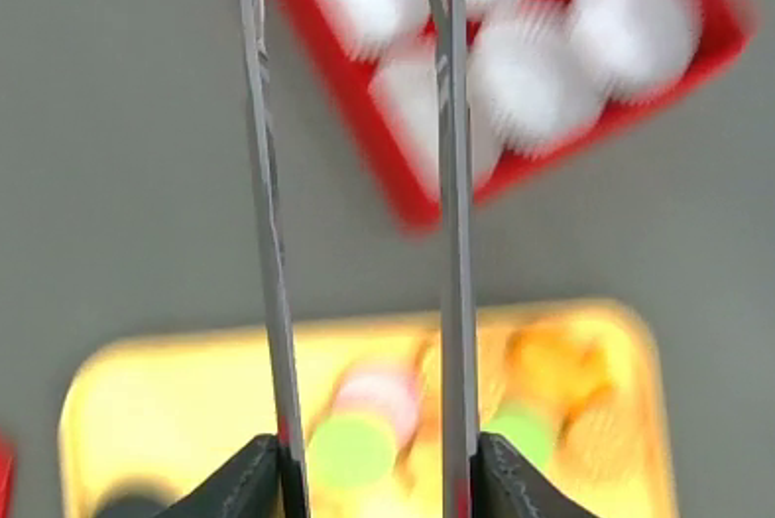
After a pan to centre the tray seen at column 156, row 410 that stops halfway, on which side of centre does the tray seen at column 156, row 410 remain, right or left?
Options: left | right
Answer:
left
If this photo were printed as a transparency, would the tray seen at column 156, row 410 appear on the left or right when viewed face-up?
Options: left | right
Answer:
left
